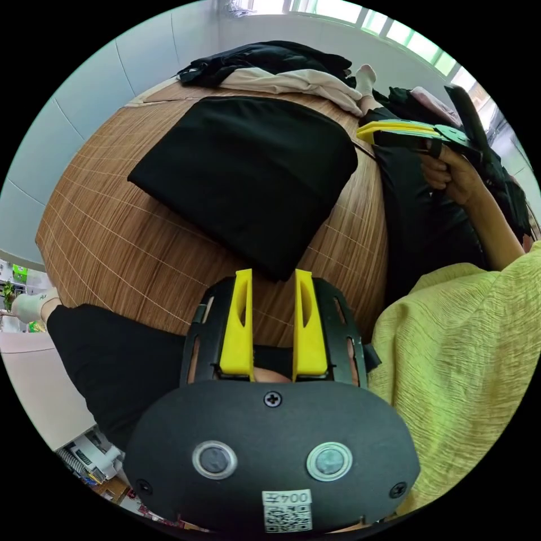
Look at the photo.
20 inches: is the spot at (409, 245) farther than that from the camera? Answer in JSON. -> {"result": false}
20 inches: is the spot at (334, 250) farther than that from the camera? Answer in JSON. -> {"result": false}
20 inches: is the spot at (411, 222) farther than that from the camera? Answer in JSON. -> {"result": false}
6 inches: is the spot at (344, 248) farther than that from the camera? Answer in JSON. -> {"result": true}
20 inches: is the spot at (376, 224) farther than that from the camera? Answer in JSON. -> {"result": false}
